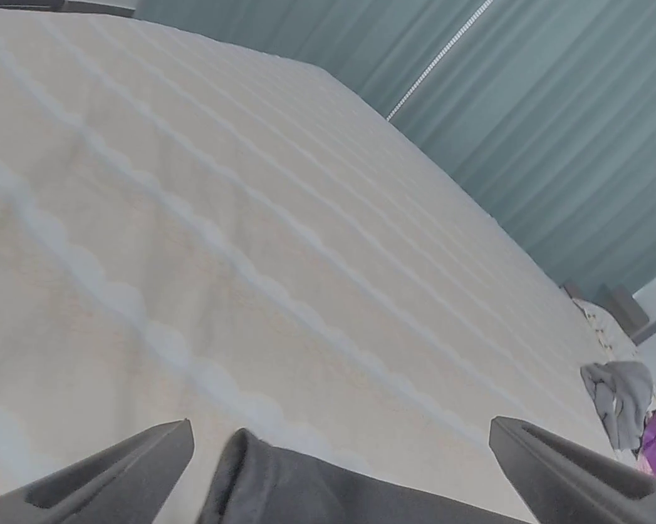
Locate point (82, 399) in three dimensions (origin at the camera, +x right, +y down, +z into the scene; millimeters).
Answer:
(-97, 53, 104)

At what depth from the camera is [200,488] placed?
0.355 ft

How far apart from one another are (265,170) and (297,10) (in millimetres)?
1519

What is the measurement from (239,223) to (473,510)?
25.9cm

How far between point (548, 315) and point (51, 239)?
905 millimetres

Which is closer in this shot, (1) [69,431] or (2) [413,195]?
(1) [69,431]

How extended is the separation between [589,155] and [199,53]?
1.631 metres

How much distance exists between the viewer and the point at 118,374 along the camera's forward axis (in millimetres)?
120

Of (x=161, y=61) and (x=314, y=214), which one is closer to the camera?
(x=314, y=214)

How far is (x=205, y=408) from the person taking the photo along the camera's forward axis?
13.4cm

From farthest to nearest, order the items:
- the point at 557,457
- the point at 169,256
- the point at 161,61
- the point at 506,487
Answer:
the point at 161,61 > the point at 506,487 > the point at 169,256 > the point at 557,457

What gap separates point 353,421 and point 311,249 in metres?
0.141

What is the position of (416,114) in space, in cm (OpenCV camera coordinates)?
(40.4, -68.4, 139.5)

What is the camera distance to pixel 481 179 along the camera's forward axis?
4.707 ft

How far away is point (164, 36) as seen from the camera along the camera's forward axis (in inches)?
16.57

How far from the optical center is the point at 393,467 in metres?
0.168

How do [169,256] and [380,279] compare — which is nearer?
[169,256]

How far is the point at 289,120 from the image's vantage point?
0.469 m

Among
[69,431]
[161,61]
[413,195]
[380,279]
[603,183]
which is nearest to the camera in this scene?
[69,431]

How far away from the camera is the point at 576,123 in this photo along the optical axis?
1171mm

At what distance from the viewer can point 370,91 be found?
1410 millimetres

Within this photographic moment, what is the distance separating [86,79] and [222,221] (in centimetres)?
20.1

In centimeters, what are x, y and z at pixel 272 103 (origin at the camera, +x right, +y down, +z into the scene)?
(-8.8, -24.8, 47.6)
